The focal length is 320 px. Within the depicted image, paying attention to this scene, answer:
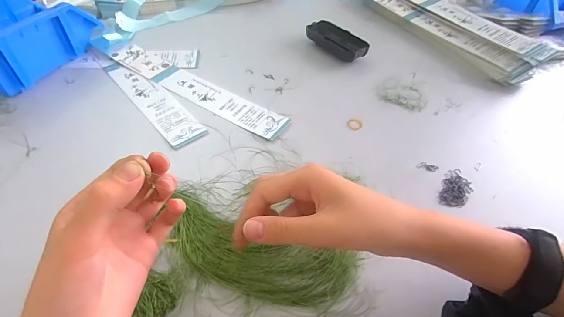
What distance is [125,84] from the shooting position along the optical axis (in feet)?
1.475

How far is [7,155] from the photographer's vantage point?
35.3 cm

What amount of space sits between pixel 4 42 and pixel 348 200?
1.458ft

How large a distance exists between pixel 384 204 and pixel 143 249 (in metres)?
0.165

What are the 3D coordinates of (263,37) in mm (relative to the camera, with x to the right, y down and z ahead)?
(-33, -213, 556)

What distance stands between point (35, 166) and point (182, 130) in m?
0.163

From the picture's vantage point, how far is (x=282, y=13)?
2.065 ft

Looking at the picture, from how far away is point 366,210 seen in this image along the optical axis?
202 millimetres

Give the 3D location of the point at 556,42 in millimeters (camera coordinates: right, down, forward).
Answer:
(496, -211, 571)

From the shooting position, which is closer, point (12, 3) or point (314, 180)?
point (314, 180)

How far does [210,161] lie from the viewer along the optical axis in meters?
0.363

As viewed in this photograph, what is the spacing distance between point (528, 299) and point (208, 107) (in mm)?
381

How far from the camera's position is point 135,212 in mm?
220

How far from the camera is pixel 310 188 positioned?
0.216 meters

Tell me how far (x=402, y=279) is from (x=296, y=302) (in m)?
0.095

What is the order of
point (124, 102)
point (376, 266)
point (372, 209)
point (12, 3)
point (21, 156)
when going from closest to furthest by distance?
point (372, 209) → point (376, 266) → point (21, 156) → point (124, 102) → point (12, 3)

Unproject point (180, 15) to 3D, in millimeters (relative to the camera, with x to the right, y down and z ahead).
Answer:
(-188, -265, 585)

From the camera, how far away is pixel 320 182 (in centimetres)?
21.3

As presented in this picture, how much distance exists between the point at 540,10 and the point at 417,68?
0.995 ft

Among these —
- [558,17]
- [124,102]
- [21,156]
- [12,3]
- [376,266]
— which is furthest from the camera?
[558,17]

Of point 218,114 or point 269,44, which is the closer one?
point 218,114

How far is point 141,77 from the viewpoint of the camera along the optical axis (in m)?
0.464

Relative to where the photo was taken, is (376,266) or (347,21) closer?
(376,266)
